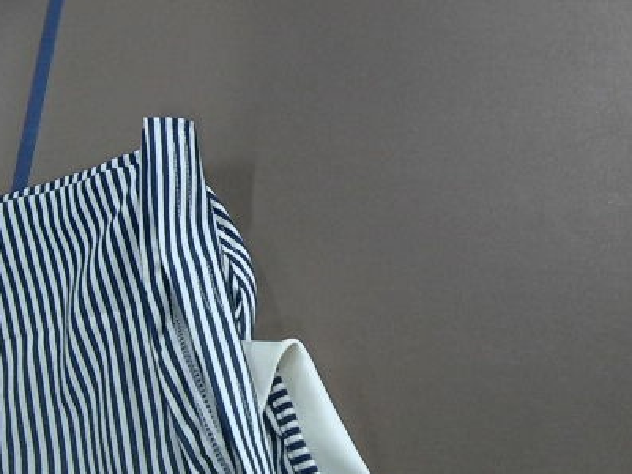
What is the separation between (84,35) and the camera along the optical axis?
457 mm

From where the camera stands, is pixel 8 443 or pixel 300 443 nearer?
pixel 300 443

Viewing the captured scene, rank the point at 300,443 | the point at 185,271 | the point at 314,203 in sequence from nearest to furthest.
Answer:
the point at 300,443, the point at 185,271, the point at 314,203

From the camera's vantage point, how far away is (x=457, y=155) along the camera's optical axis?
0.378 meters

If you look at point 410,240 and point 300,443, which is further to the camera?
point 410,240

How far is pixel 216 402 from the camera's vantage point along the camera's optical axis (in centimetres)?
33.1

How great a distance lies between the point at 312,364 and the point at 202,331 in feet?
0.190

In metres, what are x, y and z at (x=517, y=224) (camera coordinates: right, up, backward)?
(0.101, 0.006, -0.358)

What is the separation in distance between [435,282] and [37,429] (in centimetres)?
20.9

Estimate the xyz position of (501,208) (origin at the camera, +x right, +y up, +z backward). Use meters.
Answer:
(0.094, 0.014, -0.363)

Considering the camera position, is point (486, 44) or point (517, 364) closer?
point (517, 364)

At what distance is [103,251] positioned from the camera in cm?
38.5

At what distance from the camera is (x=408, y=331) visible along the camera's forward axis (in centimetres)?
35.6

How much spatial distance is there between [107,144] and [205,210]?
0.295 feet

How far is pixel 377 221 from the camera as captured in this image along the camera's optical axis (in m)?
0.378

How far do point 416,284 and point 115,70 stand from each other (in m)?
0.222

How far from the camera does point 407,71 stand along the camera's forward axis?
39.9cm

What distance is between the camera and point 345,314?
1.203 feet

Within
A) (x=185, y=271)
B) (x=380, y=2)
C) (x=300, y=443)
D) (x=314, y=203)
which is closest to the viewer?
(x=300, y=443)

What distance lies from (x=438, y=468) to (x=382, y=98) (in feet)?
0.643

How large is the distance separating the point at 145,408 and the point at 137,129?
0.164 meters

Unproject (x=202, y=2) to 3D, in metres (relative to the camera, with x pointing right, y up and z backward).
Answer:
(-0.066, 0.137, -0.445)

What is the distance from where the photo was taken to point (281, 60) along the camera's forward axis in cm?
42.0
